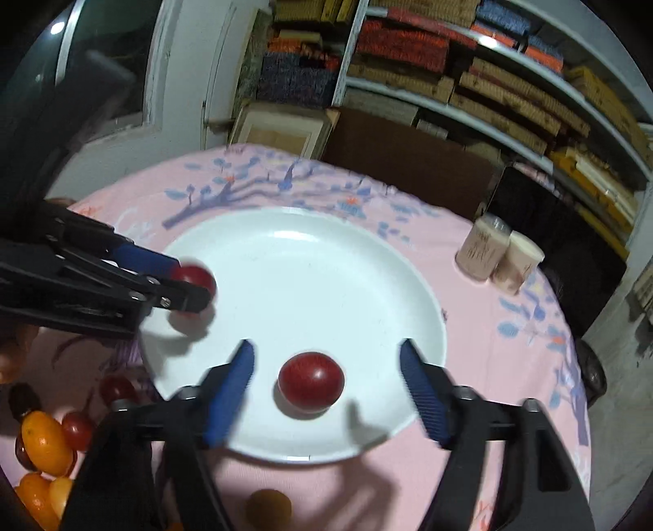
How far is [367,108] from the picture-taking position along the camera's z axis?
1.083 m

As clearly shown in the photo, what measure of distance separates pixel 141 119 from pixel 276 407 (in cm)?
150.0

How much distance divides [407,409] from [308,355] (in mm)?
74

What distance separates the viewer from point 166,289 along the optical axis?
113 mm

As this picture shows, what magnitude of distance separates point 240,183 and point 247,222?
0.185 m

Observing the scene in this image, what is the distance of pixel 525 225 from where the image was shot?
2.885 ft

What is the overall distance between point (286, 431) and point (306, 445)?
0.066 feet

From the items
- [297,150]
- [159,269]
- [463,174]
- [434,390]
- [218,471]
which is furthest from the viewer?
[297,150]

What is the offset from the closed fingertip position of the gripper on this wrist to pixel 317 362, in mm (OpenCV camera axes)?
(-7, 11, 8)

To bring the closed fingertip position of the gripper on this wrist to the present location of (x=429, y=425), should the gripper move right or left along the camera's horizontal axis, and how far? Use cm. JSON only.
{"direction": "right", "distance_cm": 3.5}

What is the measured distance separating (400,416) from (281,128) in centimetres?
143.2

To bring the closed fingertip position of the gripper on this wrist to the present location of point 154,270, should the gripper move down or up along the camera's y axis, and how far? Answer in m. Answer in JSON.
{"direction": "up", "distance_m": 0.043}

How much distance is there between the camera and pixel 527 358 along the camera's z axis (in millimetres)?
228

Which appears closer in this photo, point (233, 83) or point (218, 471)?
point (218, 471)

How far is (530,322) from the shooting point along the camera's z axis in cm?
28.3

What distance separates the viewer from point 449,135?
1.009 metres

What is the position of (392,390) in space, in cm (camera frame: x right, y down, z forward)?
(4.7, 8.1, 16.7)

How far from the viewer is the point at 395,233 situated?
14.91 inches

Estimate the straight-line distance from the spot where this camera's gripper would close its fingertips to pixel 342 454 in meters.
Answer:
0.060

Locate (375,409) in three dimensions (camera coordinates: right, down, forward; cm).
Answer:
(3.2, 8.8, 15.2)

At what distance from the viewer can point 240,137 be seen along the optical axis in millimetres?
1289

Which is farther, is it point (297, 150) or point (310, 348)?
point (297, 150)

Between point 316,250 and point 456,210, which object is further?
point 456,210

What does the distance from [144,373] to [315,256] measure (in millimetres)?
205

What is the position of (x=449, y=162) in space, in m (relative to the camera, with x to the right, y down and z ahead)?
(0.579, -0.552, 1.008)

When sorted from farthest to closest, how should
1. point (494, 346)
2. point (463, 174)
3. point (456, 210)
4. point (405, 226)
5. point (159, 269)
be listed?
1. point (456, 210)
2. point (463, 174)
3. point (405, 226)
4. point (494, 346)
5. point (159, 269)

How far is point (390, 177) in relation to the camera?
1.161 m
